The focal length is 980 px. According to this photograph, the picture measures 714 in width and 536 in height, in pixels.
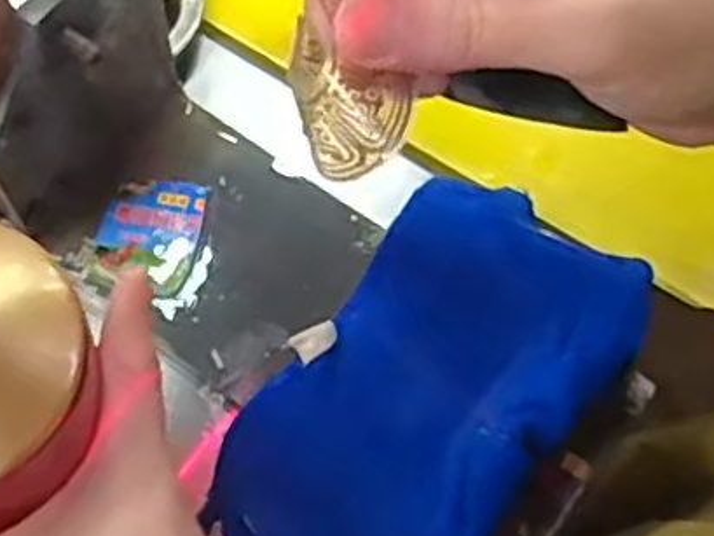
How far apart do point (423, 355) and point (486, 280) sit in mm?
37

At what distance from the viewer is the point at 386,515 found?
0.347m

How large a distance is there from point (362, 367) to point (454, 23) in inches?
6.99

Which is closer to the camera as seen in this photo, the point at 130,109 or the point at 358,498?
the point at 358,498

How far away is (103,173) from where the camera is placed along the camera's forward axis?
16.49 inches

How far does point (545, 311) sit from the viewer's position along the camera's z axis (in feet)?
1.265

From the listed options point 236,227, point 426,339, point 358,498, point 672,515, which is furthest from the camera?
point 672,515

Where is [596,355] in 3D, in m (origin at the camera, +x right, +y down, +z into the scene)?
(0.087, 0.032, 0.382)

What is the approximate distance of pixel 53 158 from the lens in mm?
381

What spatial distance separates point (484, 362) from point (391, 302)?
4.2cm

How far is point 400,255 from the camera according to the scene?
0.392 m

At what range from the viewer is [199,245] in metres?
0.423

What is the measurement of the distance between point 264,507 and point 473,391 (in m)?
0.090

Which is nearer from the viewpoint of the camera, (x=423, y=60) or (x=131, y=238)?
(x=423, y=60)

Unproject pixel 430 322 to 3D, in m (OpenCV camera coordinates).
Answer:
(0.027, 0.021, 0.388)

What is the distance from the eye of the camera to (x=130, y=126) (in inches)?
16.77

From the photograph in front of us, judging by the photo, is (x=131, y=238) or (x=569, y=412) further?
(x=131, y=238)

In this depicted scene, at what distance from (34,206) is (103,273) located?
4.3 centimetres

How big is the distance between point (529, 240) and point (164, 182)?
6.23 inches

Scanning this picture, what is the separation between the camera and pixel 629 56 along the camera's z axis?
9.03 inches

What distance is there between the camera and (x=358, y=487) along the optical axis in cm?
35.0

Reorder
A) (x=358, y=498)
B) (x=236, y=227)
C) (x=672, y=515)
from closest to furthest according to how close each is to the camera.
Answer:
1. (x=358, y=498)
2. (x=236, y=227)
3. (x=672, y=515)

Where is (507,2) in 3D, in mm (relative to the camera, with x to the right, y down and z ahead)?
(33, -60, 228)
